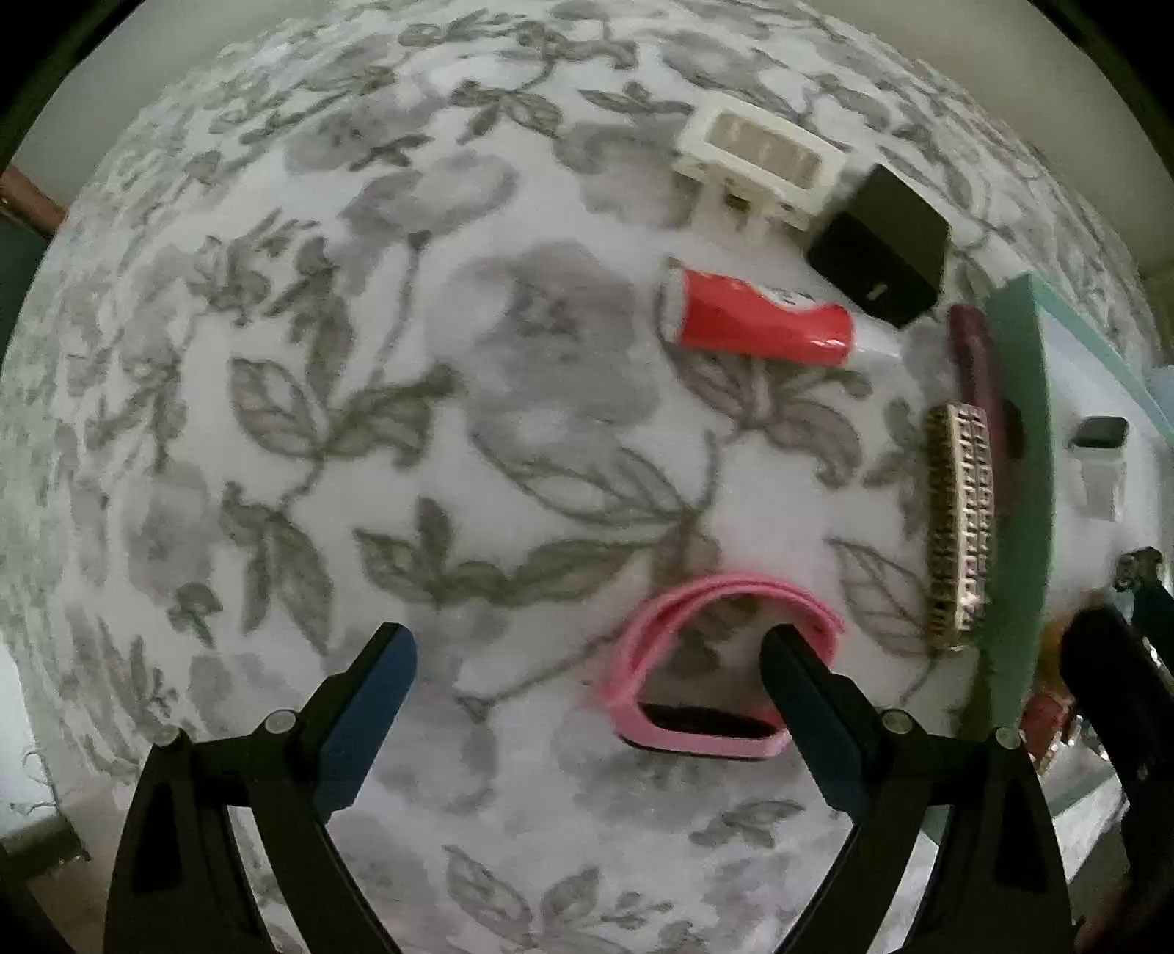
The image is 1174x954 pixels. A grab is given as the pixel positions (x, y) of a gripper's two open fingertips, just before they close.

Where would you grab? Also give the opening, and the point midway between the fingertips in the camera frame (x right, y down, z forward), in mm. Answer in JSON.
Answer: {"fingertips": [[785, 283], [789, 409]], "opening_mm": 42, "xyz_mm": [59, -47, 116]}

